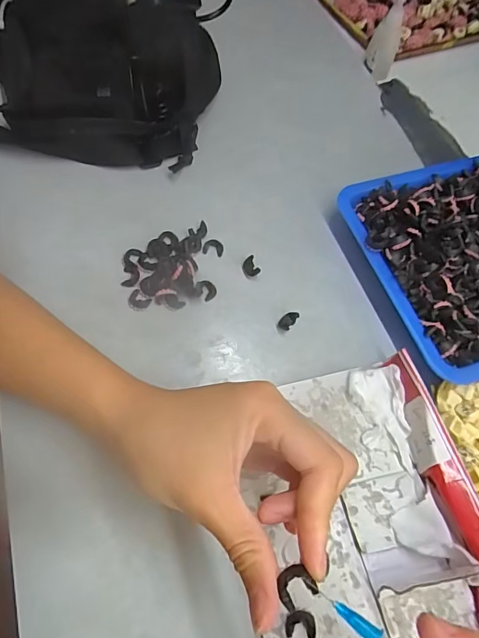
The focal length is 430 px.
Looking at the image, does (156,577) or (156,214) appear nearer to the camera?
(156,577)

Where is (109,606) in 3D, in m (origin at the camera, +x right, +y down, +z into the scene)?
(-0.071, 0.155, 0.240)

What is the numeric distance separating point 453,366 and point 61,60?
0.381 m

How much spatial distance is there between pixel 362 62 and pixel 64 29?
306 mm

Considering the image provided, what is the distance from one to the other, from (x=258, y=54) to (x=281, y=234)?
22.4 cm

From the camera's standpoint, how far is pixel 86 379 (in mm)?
227

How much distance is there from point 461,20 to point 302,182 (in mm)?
314

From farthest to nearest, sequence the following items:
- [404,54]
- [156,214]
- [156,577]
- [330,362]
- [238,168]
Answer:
[404,54]
[238,168]
[156,214]
[330,362]
[156,577]

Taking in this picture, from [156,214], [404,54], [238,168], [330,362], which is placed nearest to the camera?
[330,362]

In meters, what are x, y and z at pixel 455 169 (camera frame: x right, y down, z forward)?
(0.181, -0.127, 0.367)

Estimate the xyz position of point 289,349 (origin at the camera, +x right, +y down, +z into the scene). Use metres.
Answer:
(0.035, 0.021, 0.312)

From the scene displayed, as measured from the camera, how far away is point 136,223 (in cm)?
34.1

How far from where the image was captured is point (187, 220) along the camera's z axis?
13.41 inches

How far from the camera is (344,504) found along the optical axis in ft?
0.879

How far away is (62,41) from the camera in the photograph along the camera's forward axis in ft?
1.143

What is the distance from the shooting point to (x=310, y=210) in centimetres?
38.0

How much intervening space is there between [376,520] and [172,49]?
0.381 metres

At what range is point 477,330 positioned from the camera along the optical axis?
301 mm

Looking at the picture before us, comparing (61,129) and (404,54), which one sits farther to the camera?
(404,54)

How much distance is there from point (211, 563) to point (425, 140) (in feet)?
1.328

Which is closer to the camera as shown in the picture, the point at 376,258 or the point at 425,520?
the point at 425,520

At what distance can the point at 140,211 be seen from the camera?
34.7 centimetres

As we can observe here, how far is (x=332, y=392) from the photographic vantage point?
29.9cm
